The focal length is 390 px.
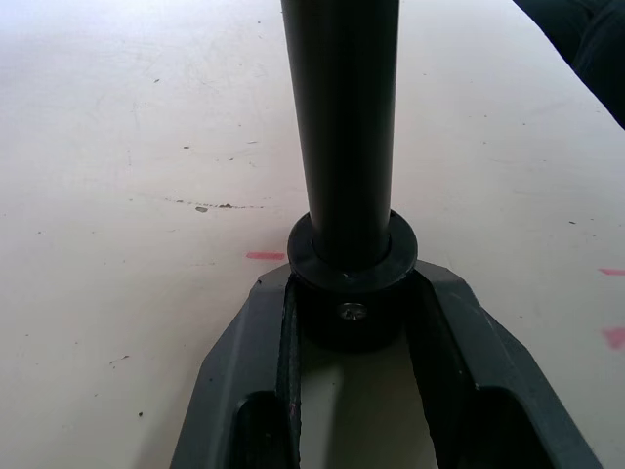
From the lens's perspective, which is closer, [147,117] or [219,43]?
[147,117]

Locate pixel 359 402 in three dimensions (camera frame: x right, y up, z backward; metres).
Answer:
(0.010, -0.038, -0.087)

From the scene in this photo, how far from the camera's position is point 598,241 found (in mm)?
122

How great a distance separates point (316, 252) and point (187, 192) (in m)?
0.075

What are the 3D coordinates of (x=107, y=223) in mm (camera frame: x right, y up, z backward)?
(-70, 4, -129)

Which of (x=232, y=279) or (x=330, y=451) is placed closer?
(x=330, y=451)

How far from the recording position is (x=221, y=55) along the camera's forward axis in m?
0.220

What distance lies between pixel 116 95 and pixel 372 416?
0.632 ft

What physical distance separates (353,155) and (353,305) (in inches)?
1.22

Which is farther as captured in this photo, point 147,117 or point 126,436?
point 147,117

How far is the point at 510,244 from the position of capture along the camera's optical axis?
0.121 m

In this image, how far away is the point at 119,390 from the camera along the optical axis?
0.298ft

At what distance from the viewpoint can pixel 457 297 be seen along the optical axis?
0.238 feet

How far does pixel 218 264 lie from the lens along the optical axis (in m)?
0.115

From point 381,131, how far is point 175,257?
80 millimetres

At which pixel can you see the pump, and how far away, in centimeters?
(341, 126), 6.2 centimeters

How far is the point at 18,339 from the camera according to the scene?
100 mm

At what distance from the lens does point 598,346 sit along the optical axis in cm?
9.9
